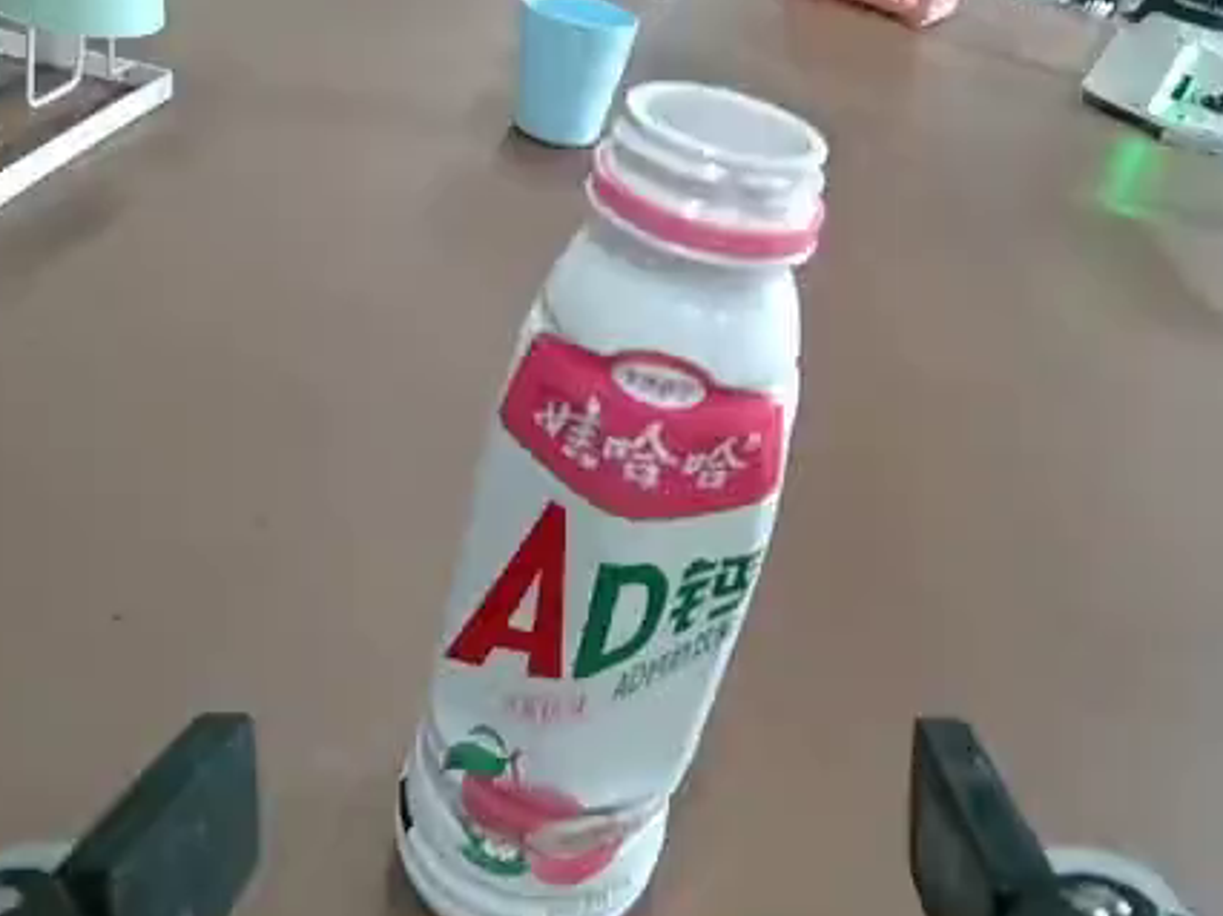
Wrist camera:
What's the z-distance of the red label from the camera (cm)? Tell me briefly.
Roughly 19.0 centimeters.
Give me the range from the camera to the blue ceramic cup at (572, 33). Report lengths in cm. Tell me briefly.
67.4 centimeters, roughly.
Not the pixel distance, the real one: how far is the blue ceramic cup at (572, 33) from the red label at (635, 429) (cm)? Tell me briefly.
About 53.2 centimeters.
Guess the length of the red label. Report lengths in cm. Tell me briefly.
About 5.1 centimeters.
